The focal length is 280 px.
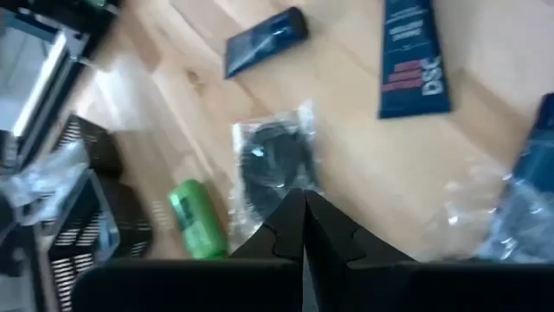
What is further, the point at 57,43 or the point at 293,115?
the point at 57,43

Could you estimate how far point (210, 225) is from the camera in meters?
0.260

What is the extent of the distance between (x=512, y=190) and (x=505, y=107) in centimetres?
4.9

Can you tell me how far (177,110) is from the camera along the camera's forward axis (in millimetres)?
340

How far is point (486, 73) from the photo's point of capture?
167mm

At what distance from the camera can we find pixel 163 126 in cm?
35.2

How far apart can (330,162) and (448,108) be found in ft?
0.284

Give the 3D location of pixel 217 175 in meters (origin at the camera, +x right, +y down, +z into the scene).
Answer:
(-0.062, 0.018, 0.286)

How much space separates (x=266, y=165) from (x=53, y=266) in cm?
34.1

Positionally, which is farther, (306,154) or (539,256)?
(306,154)

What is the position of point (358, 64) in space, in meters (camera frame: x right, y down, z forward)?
(0.061, -0.072, 0.215)

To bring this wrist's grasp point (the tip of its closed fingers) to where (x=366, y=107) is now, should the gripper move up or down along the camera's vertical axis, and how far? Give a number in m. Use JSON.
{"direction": "up", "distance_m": 0.056}

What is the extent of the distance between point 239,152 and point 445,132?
6.79 inches

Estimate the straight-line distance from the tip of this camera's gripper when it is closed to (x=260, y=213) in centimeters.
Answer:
13.9

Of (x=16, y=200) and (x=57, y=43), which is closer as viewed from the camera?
(x=16, y=200)

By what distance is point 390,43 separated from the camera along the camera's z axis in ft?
0.618

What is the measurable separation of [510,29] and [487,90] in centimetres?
3.8

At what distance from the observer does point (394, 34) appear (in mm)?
186

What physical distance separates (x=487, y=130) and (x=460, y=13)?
7.9 cm

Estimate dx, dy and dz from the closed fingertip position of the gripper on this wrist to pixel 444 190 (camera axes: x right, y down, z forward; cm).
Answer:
(9.2, 0.1, 6.3)

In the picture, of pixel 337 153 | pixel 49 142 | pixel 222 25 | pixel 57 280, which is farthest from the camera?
pixel 49 142

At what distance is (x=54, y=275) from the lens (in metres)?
0.358

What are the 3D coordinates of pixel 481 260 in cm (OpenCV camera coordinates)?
(11.2, 5.6, 15.3)

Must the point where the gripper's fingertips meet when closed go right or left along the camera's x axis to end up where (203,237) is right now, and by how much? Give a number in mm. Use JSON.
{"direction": "left", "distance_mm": 78}

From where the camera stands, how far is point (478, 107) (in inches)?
6.59

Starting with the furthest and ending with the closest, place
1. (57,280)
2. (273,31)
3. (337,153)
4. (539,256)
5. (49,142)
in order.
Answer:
(49,142)
(57,280)
(273,31)
(337,153)
(539,256)

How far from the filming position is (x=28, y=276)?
19.01 inches
